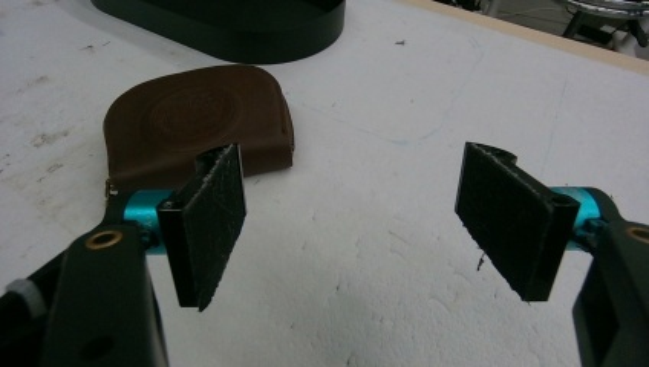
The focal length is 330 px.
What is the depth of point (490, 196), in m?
0.096
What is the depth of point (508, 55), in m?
0.297
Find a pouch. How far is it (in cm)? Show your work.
Location: (199, 121)
Opposite edges: (105, 140), (288, 112)
Span in pixels = √((288 − 105)² + (140 − 112)²) = 185 px
Real span ≈ 10.3 cm
Distance = focal length × real span / span in pixels = 330 × 10.3 / 185 = 18.4 cm
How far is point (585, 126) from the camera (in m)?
0.238
